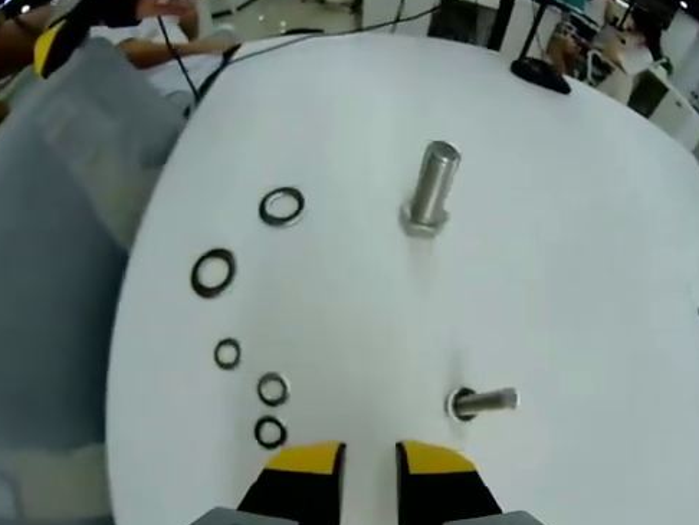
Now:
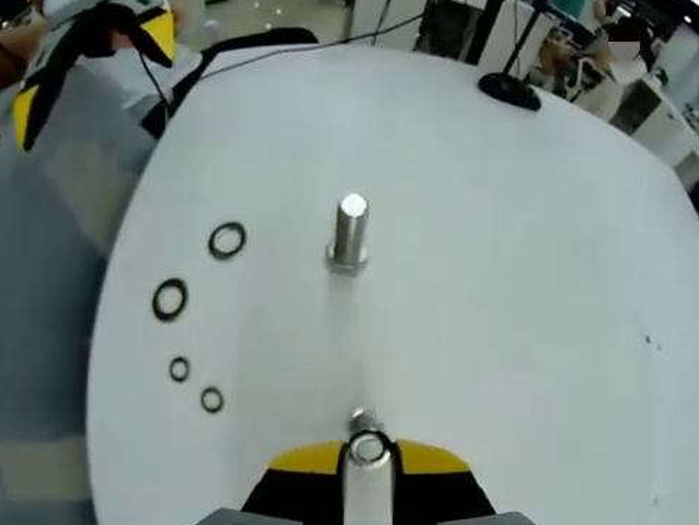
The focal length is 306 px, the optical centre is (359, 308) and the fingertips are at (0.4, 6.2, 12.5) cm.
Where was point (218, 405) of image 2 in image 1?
[280, 395]
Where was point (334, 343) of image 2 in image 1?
[419, 310]
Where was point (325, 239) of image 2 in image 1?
[399, 199]
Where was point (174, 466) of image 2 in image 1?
[220, 476]
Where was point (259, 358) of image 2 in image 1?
[330, 334]
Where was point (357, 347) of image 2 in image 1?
[440, 319]
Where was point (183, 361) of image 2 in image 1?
[232, 344]
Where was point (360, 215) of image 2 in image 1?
[452, 157]
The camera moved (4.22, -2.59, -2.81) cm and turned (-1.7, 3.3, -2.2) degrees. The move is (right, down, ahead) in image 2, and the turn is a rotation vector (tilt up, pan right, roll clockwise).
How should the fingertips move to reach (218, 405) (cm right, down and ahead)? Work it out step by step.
Same point in image 1: (280, 395)
Lens distortion: too large to triangulate
Estimated depth ≈ 18.7 cm
Right of the camera ≈ -9.7 cm
Down from the camera ≈ 6.6 cm
Offset = (right, down, depth) - fingertips = (-9.7, 6.6, 18.7) - (0.4, 6.2, 12.5) = (-10.1, 0.4, 6.2) cm
Between the fingers? no
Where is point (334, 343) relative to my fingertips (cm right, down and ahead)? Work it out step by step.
Same point in image 1: (419, 310)
Lens distortion: small
Without the rotation = (419, 310) rotated by (1.7, -3.3, 2.2) degrees = (401, 303)
Disparity in x = 401 - 334 = 67 px
Pixels from centre = 401 - 359 = 42 px
Depth = (focal length * move right - pixels from centre * move ahead) / disparity = (306 * 4.22 - 42 * (-2.81)) / 67 = (1291.32 - (-118.02)) / 67 = 1409.34 / 67 = 21.0 cm
Right of the camera = (x - centre x) * depth / focal length = (334 - 359) * 21.0 / 306 = -1.7 cm
Down from the camera = (y - centre y) * depth / focal length = (343 - 308) * 21.0 / 306 = 2.4 cm
Offset = (right, down, depth) - fingertips = (-1.7, 2.4, 21.0) - (0.4, 6.2, 12.5) = (-2.1, -3.8, 8.5) cm
Between the fingers? no
